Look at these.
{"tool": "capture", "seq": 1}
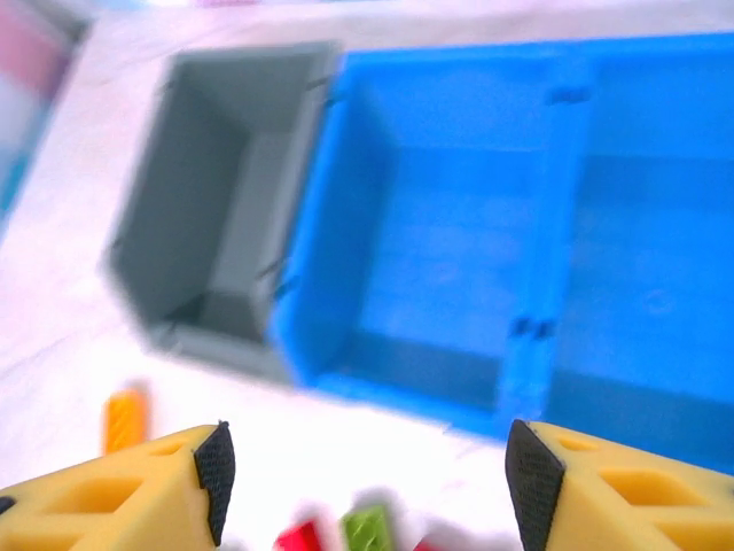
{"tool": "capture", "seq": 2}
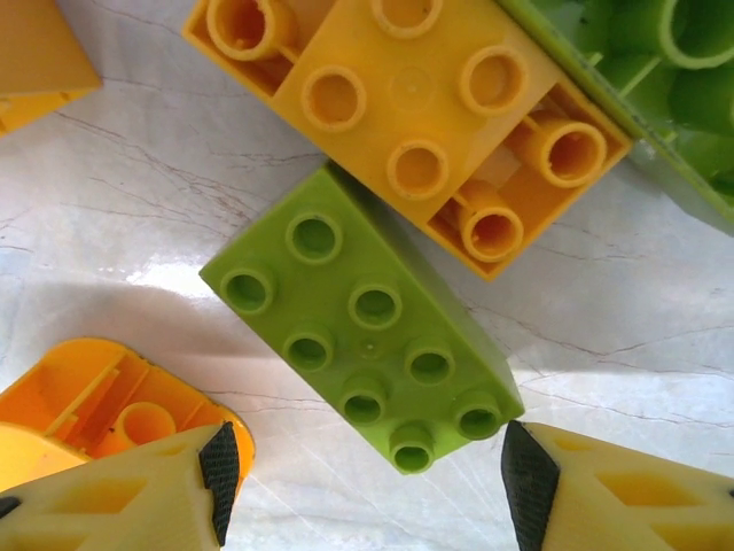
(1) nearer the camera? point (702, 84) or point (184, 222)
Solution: point (702, 84)
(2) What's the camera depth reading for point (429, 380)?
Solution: ~85 millimetres
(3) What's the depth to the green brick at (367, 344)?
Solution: ~85 millimetres
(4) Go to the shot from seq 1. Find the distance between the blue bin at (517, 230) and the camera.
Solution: ~355 millimetres
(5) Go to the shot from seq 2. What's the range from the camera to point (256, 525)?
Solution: ~141 millimetres
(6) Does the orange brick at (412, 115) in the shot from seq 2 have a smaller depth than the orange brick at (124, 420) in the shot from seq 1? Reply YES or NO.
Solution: YES
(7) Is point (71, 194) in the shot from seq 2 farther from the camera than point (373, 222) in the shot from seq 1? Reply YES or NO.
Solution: NO
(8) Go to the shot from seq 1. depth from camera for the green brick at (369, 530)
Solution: ~320 millimetres
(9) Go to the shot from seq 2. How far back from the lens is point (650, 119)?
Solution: ~77 millimetres
